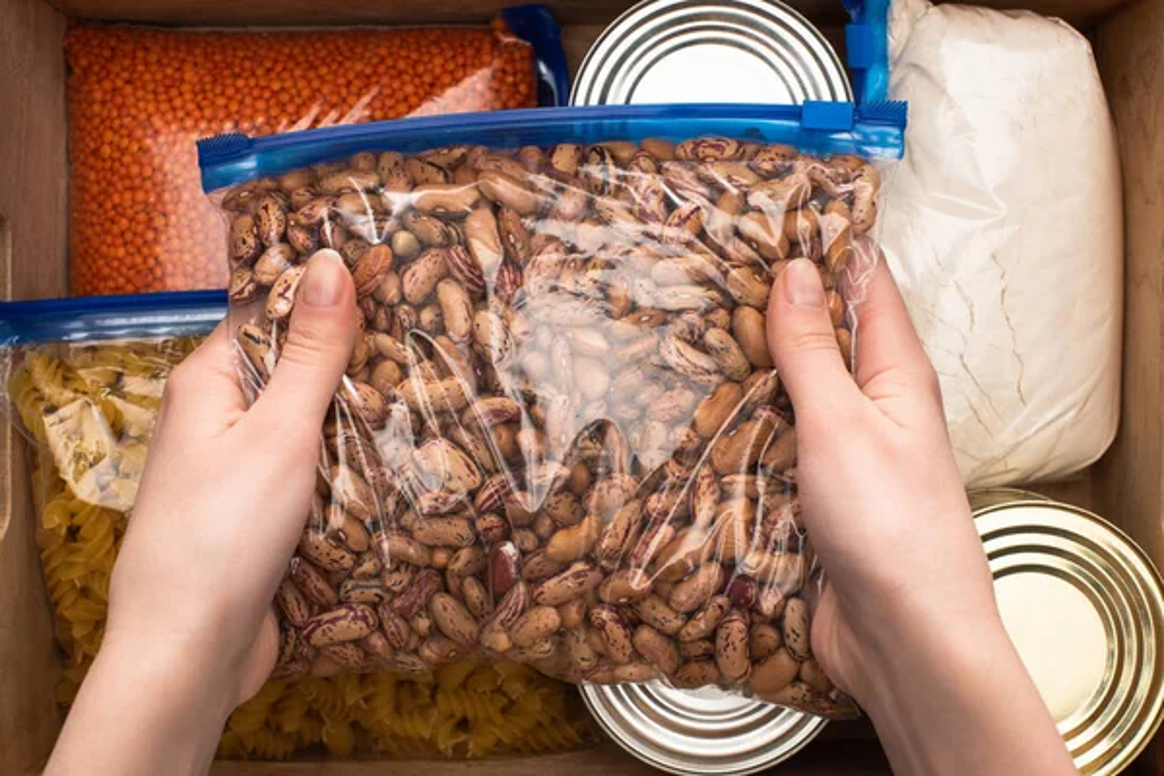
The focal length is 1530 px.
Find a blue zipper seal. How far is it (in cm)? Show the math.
Pixel: (559, 127)
Edge pixels: (198, 150), (903, 121)
Apparent span = sqrt((903 - 198)^2 + (150 - 121)^2) = 706 px
Real span ≈ 26.5 cm
Depth = focal length * real span / apparent span = 1530 * 26.5 / 706 = 57.4 cm
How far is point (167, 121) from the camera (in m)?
0.717
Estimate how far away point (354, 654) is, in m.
0.580
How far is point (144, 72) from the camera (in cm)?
72.2
